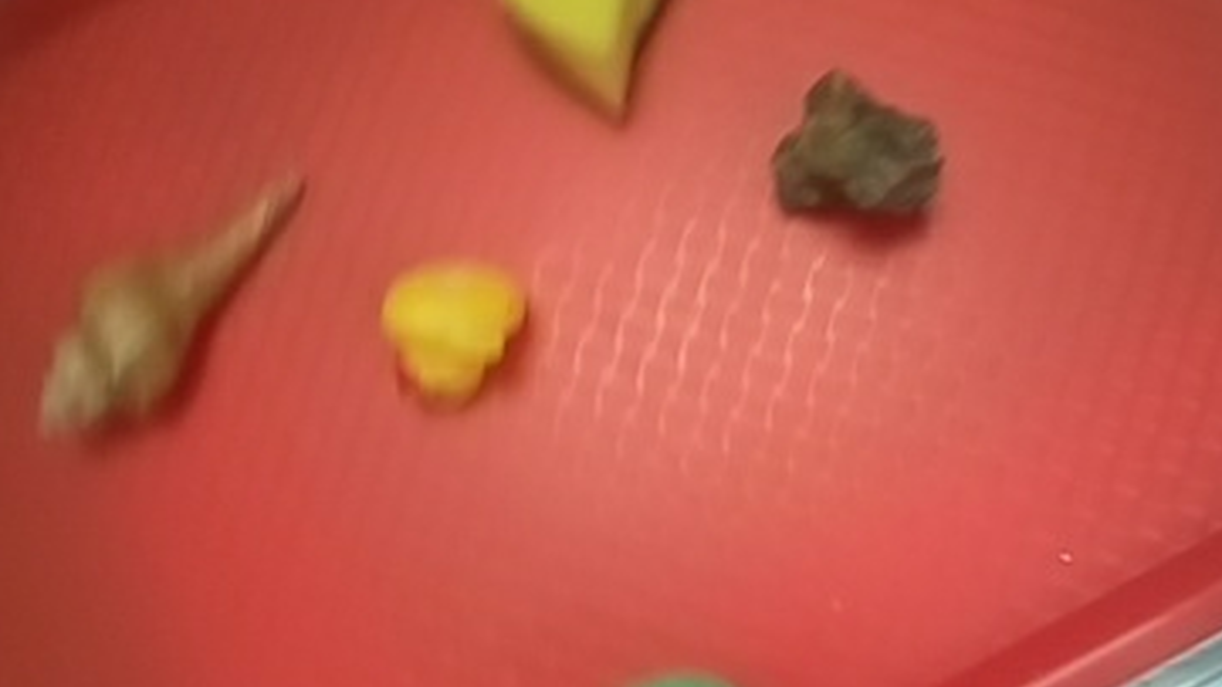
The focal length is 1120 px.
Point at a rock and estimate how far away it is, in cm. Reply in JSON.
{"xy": [861, 147], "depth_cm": 24.4}
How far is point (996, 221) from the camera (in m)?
0.275
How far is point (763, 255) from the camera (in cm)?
27.9
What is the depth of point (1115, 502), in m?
0.266
